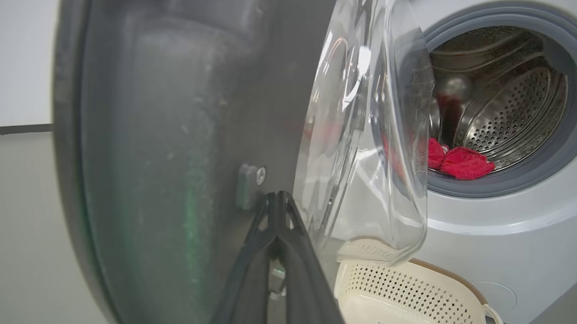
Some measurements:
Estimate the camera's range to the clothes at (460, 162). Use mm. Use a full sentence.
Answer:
From where the picture was taken, the clothes at (460, 162) is about 477 mm away.
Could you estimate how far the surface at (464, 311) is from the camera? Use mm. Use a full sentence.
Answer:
In camera coordinates, the surface at (464, 311) has a depth of 456 mm.
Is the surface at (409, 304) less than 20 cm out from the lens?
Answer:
No
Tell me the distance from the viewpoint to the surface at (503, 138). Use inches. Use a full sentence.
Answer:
Along the camera's viewing axis, the surface at (503, 138) is 23.4 in out.
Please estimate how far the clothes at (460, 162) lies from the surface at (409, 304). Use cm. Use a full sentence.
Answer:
The distance of the clothes at (460, 162) from the surface at (409, 304) is about 33.7 cm.
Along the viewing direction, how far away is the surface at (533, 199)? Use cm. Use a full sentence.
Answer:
In camera coordinates, the surface at (533, 199) has a depth of 39.5 cm.
